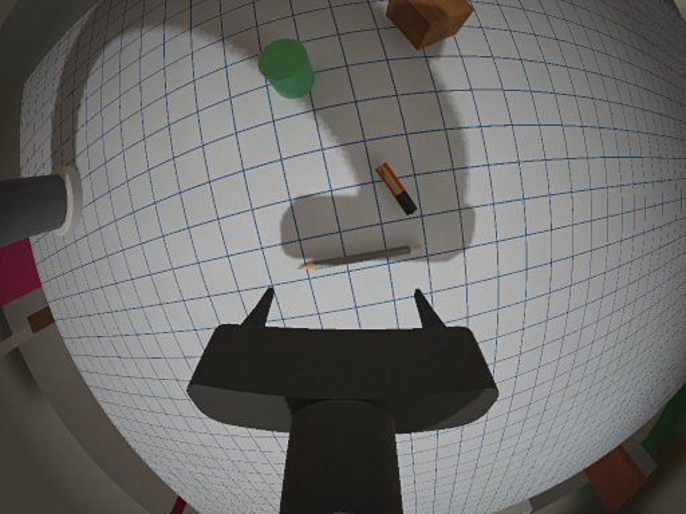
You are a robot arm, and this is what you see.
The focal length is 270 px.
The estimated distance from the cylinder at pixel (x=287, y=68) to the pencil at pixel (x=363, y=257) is 15.3 cm.
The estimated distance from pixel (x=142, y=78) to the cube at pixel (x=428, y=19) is 27.3 cm.
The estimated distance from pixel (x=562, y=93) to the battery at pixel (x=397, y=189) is 21.5 cm.
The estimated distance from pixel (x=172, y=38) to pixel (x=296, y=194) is 22.4 cm.
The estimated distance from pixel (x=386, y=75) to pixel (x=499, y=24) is 14.0 cm.
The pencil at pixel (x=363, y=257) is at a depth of 21.6 cm.
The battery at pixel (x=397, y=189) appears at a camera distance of 19.8 cm.
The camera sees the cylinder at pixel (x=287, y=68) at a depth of 14.7 cm.
